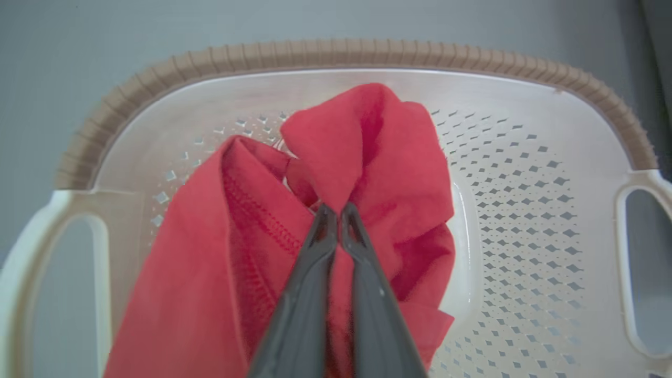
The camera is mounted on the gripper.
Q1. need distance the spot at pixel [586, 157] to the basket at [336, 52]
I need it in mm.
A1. 177

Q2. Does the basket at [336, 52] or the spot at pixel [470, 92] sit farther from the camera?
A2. spot at pixel [470, 92]

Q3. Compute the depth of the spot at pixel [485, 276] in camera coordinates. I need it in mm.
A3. 246

